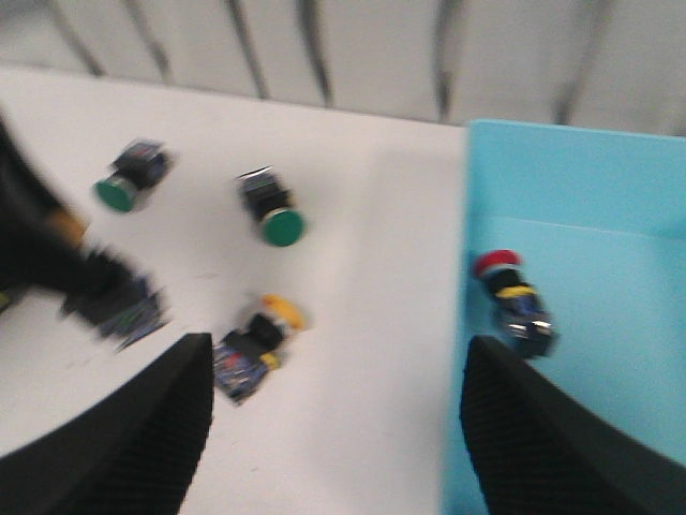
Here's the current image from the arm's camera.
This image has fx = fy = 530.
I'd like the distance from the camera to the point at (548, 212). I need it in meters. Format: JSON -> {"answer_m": 0.464}
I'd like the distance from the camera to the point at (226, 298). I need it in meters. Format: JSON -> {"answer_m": 0.445}
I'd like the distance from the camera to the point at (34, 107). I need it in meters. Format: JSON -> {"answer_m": 0.619}
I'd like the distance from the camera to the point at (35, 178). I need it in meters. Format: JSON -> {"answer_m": 0.226}
